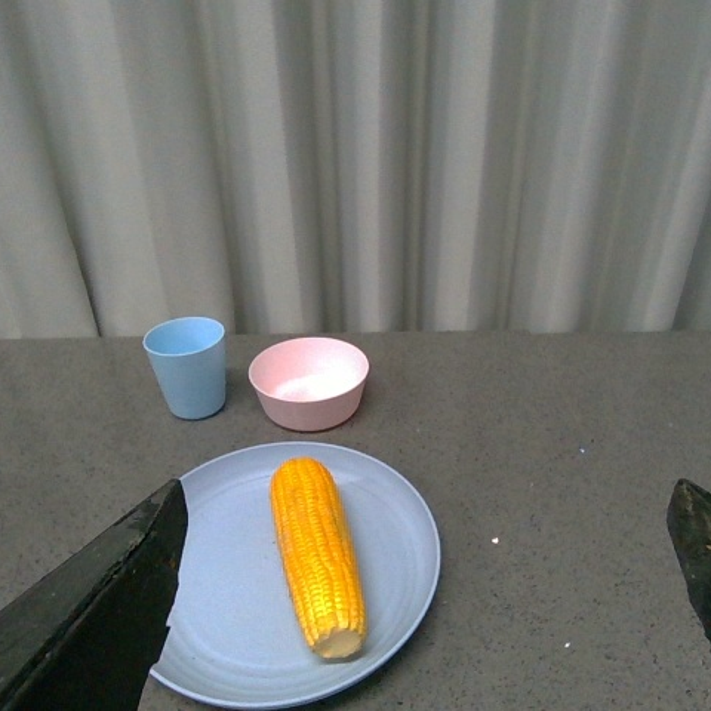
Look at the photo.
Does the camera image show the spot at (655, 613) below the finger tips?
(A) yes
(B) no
(A) yes
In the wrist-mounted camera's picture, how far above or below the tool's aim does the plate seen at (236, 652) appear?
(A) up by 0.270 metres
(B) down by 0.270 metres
(B) down by 0.270 metres
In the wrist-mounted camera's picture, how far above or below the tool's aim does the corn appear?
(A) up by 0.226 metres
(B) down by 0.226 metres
(B) down by 0.226 metres
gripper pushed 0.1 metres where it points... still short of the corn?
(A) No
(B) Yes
(B) Yes
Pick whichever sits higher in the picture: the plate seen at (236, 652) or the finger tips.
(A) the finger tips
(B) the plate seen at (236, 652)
(A) the finger tips
